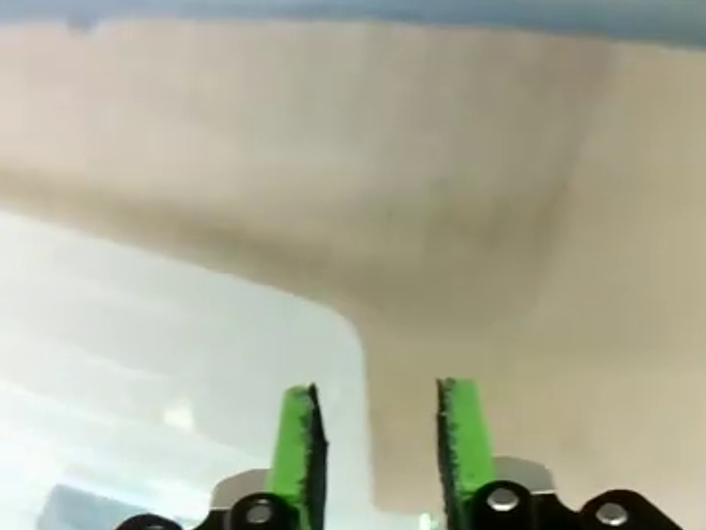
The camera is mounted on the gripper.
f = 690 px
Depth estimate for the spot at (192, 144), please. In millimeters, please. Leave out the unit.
211
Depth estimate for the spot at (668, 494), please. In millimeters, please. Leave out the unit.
293
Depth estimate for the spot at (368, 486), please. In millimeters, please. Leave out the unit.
302
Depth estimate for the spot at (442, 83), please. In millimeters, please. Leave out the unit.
193
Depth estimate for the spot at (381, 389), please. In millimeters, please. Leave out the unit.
265
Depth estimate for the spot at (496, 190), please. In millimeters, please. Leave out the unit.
211
